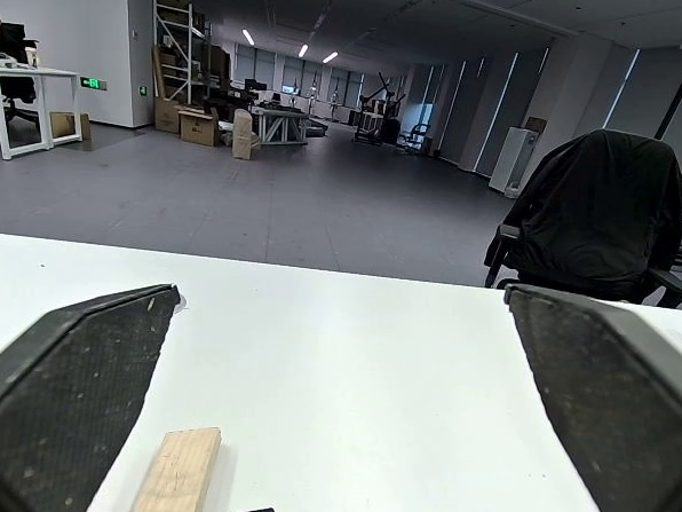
In this picture, how far from the camera is the surface at (163, 464)?

22.5 cm.

In this picture, how far from the camera is the surface at (617, 495)?

5.9 cm.

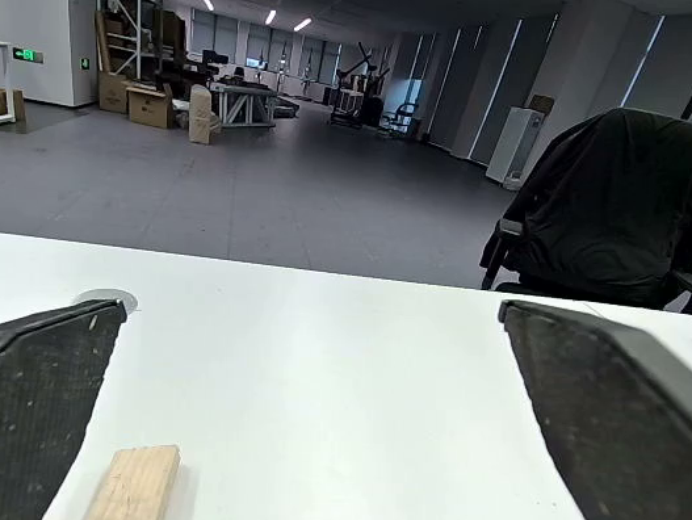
In this picture, how far from the camera is the surface at (331, 356)?

39.0 cm.

In this picture, how far from the camera is the surface at (19, 479)?

6.3 cm.

